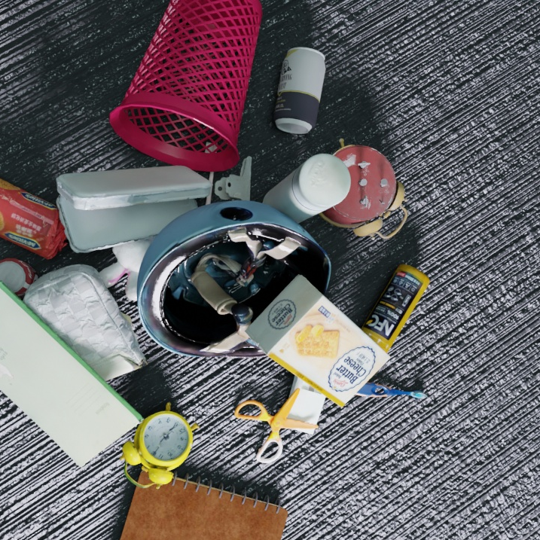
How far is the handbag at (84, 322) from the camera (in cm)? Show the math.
Edges: (42, 275), (139, 368)
True size across the view ≈ 18.2 cm
Size in the image = √((139 - 42)² + (368 - 275)²) = 134 px
Focal length ≈ 690 px
Distance = focal length × true size / size in the image = 690 × 18.2 / 134 = 93.7 cm
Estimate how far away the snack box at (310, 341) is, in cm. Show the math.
Edges: (272, 301), (364, 385)
True size across the view ≈ 16.7 cm
Size in the image = √((364 - 272)² + (385 - 301)²) = 125 px
Distance = focal length × true size / size in the image = 690 × 16.7 / 125 = 92.2 cm
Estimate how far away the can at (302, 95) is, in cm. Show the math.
Edges: (307, 47), (292, 133)
True size across the view ≈ 13.1 cm
Size in the image = √((307 - 292)² + (133 - 47)²) = 87 px
Distance = focal length × true size / size in the image = 690 × 13.1 / 87 = 103.9 cm
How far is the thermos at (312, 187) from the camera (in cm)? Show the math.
Edges: (282, 213), (343, 162)
True size across the view ≈ 10.8 cm
Size in the image = √((343 - 282)² + (213 - 162)²) = 80 px
Distance = focal length × true size / size in the image = 690 × 10.8 / 80 = 93.2 cm
